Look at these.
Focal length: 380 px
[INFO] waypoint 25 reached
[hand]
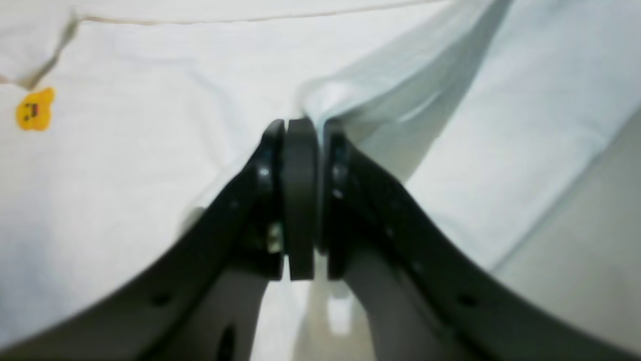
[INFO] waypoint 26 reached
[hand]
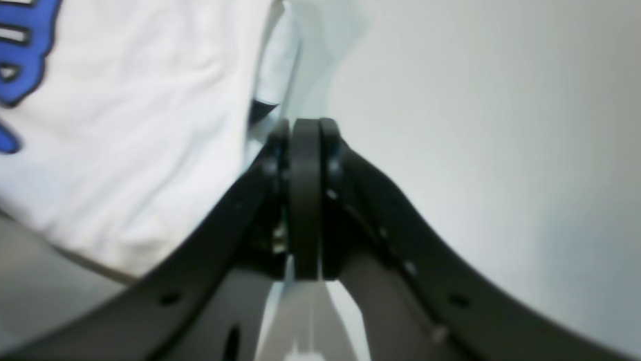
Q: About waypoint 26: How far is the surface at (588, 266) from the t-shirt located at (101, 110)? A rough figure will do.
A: 26 centimetres
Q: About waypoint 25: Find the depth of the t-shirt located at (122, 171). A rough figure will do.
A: 24 centimetres
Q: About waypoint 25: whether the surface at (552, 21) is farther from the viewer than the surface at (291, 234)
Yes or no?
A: yes
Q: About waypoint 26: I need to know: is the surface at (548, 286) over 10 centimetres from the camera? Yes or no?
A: yes
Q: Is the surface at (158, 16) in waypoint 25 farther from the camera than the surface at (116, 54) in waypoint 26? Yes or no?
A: yes
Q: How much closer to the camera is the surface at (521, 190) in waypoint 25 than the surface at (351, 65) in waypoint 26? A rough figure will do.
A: 5 centimetres
